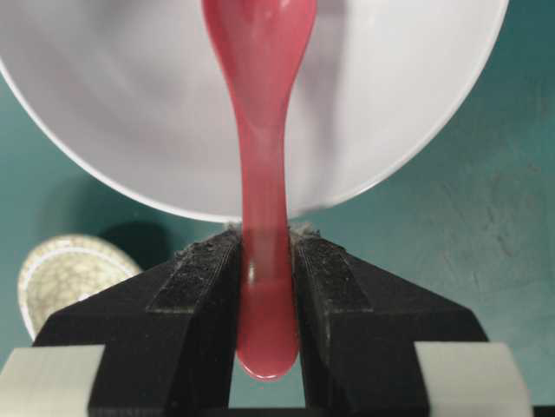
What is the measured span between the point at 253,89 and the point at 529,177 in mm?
130

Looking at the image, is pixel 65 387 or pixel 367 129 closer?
pixel 65 387

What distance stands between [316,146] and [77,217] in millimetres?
122

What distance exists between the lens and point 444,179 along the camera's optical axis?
23.5cm

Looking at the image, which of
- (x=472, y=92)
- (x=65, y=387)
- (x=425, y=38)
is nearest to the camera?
(x=65, y=387)

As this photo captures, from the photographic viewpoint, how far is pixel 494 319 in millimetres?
252

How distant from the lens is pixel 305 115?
217 millimetres

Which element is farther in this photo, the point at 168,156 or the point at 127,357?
the point at 168,156

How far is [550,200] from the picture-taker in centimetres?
23.2

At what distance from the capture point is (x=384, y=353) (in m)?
0.081

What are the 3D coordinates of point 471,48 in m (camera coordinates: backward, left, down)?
(-0.168, -0.059, -0.051)

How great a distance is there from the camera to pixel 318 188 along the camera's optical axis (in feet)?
0.618

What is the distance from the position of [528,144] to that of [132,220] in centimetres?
17.3

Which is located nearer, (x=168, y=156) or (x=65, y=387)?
(x=65, y=387)

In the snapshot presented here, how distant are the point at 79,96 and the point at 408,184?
13.4 centimetres

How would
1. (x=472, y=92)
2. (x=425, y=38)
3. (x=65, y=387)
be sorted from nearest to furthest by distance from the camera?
1. (x=65, y=387)
2. (x=425, y=38)
3. (x=472, y=92)

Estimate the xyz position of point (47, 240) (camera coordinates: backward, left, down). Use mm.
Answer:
(-240, 96, 10)

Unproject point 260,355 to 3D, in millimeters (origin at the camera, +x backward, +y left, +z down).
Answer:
(-151, 4, 37)

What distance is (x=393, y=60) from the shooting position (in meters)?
0.200

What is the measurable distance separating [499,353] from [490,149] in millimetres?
167

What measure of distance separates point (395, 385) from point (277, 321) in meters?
0.079

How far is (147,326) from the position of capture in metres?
0.086

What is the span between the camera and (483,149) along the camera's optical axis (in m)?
0.230
